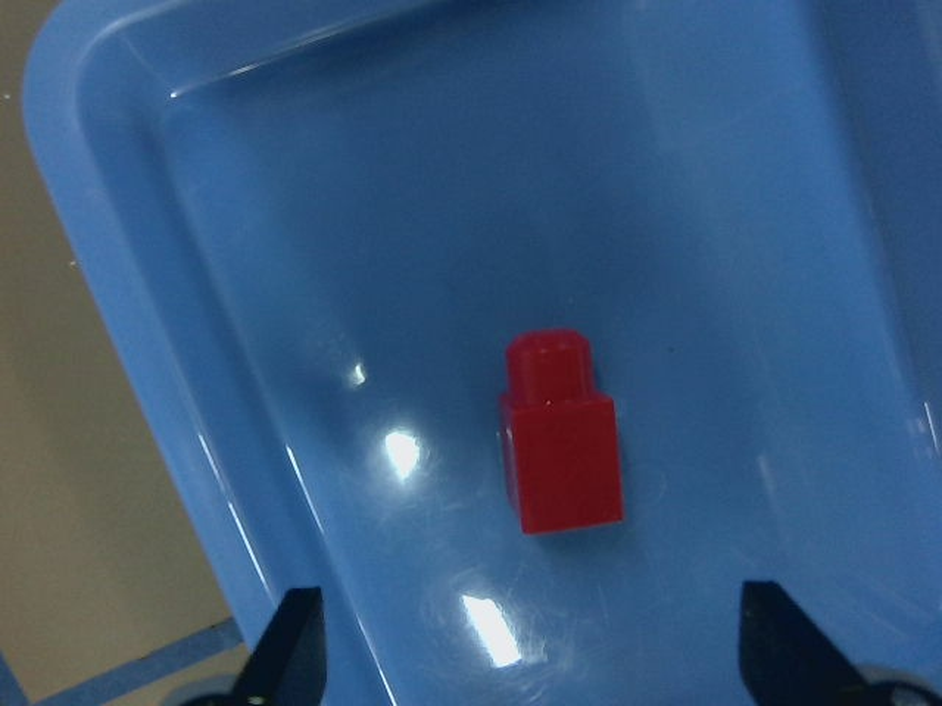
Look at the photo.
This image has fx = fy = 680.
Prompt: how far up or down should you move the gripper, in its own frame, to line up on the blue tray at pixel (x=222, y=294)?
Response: 7.0 cm up.

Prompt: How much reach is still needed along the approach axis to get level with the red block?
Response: Roughly 4.4 cm.

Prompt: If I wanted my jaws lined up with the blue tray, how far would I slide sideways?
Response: 9.2 cm left.

